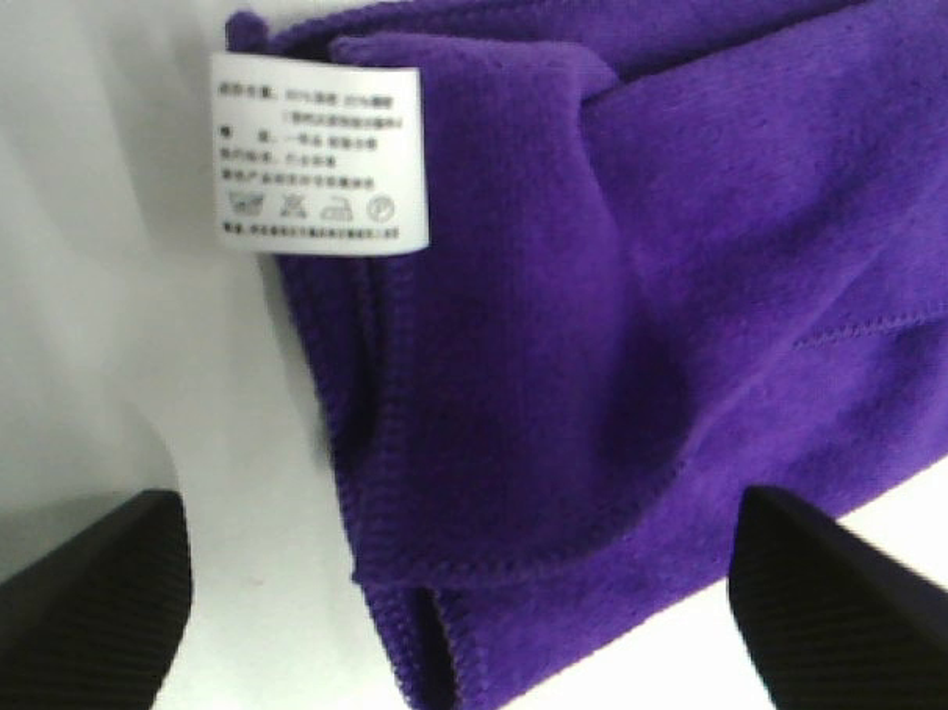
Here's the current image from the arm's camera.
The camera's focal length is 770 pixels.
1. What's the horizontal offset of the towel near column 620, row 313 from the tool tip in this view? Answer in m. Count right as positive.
0.030
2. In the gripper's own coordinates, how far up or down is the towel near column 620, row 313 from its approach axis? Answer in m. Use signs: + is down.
-0.027
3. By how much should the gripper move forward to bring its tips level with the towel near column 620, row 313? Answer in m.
0.032
